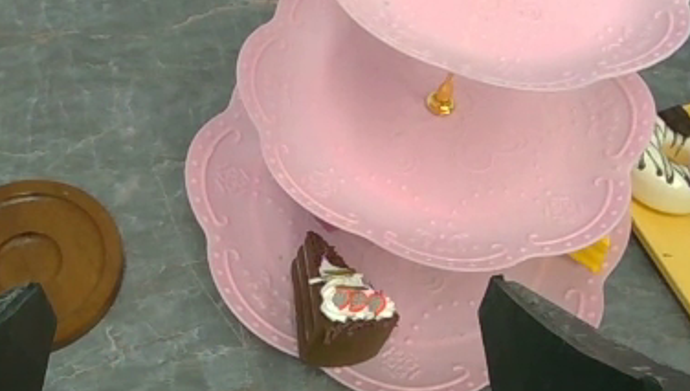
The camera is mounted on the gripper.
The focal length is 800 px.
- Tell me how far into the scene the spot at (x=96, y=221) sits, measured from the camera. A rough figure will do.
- Roughly 45 cm.
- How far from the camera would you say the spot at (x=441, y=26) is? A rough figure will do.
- Roughly 29 cm.
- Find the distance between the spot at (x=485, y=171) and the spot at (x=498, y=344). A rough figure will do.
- Roughly 26 cm.
